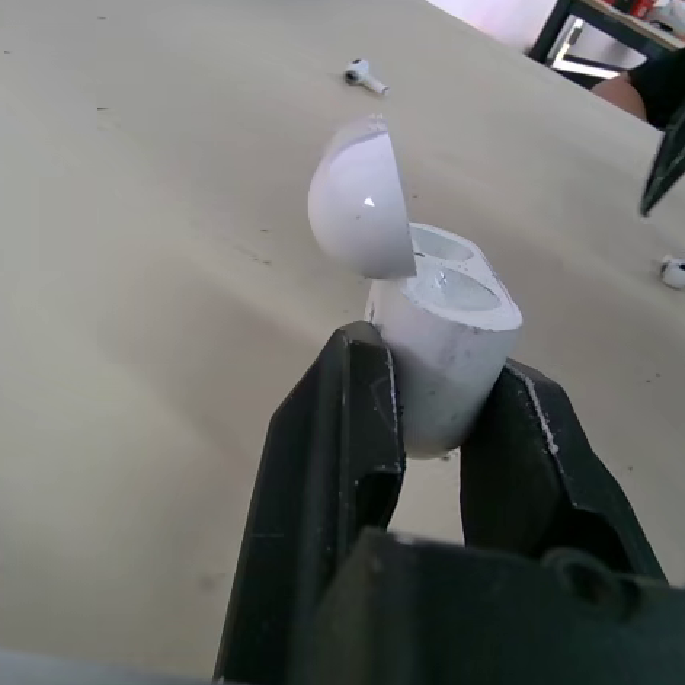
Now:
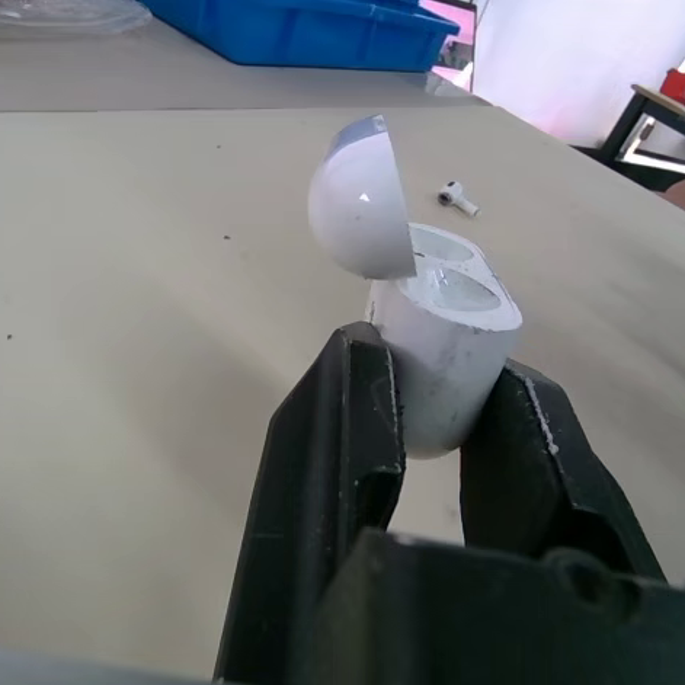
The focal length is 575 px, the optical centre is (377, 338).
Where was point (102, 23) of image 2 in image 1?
out of view
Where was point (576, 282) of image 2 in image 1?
[488, 159]
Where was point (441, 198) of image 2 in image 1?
[347, 77]
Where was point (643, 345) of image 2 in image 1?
[553, 215]
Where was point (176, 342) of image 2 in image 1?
[43, 202]
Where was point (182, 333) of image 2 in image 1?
[50, 194]
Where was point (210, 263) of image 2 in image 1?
[83, 129]
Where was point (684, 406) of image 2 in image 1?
[589, 267]
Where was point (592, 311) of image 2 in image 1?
[503, 185]
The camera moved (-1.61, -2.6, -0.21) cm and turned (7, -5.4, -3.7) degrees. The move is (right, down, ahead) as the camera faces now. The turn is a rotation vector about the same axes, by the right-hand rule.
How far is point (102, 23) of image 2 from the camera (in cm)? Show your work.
In image 1: out of view, so can't triangulate
Depth ≈ 36.9 cm
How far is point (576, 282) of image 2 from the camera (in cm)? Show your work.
In image 1: (488, 159)
Lens distortion: small
With the camera's turn undone = (488, 159) rotated by (-7, 5.4, 3.7) degrees = (550, 239)
Shift in y = 239 - 282 = -43 px
Pixels from centre = 239 - 338 = -99 px
Depth = (focal length × move down - pixels from centre × move ahead) / shift = (575 × (-2.6) - (-99) × (-0.21)) / (-43) = (-1495 - 20.79) / (-43) = -1515.79 / (-43) = 35.3 cm
